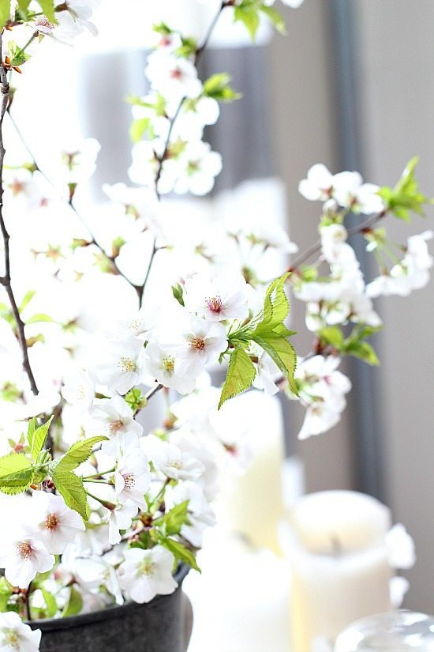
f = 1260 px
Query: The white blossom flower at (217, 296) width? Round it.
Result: The white blossom flower at (217, 296) is approximately 0.03 m in width.
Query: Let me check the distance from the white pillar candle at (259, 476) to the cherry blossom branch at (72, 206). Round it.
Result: The white pillar candle at (259, 476) and the cherry blossom branch at (72, 206) sit about 0.34 m from each other.
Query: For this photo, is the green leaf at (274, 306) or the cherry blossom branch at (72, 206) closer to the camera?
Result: Between the green leaf at (274, 306) and the cherry blossom branch at (72, 206), the one closer to the camera is the green leaf.
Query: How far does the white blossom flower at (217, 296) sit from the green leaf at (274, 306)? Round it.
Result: The real-world distance between the green leaf at (274, 306) and the white blossom flower at (217, 296) is approximately 0.03 m.
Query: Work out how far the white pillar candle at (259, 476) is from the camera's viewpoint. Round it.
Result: The white pillar candle at (259, 476) is at a depth of 1.03 m.
